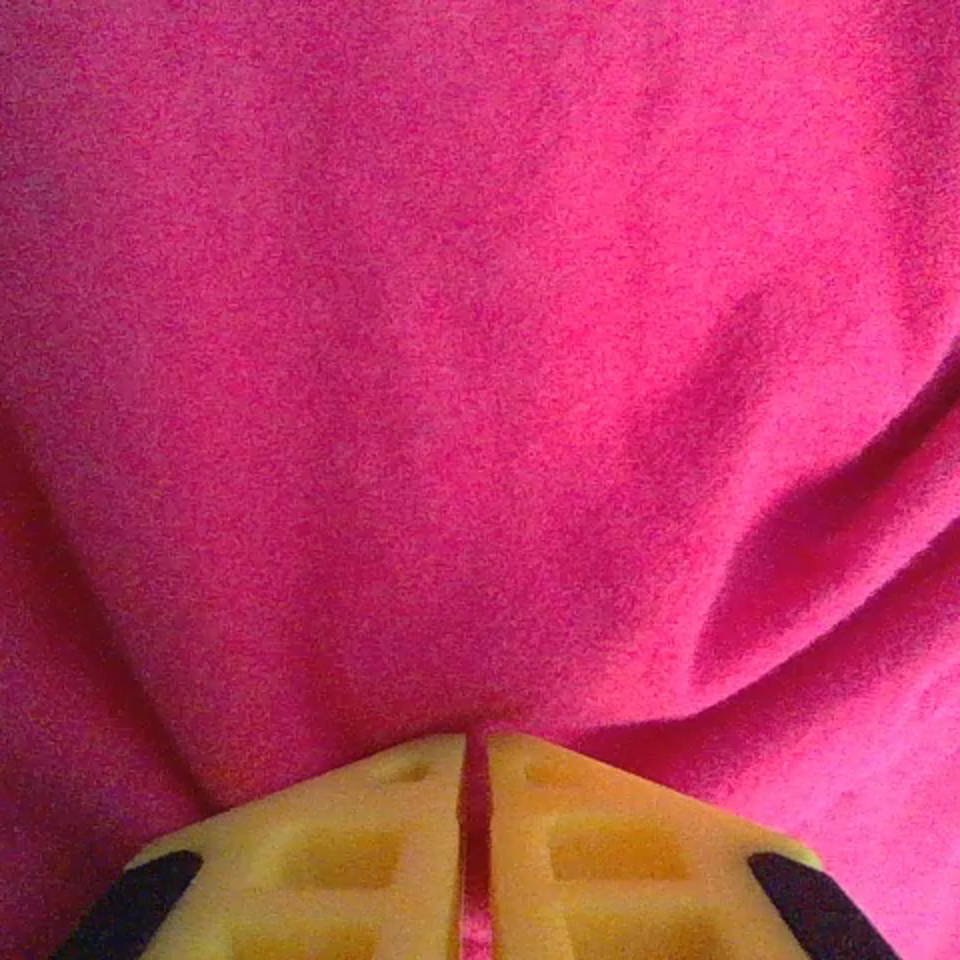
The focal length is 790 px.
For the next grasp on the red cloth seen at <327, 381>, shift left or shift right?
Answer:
I'm going with left.
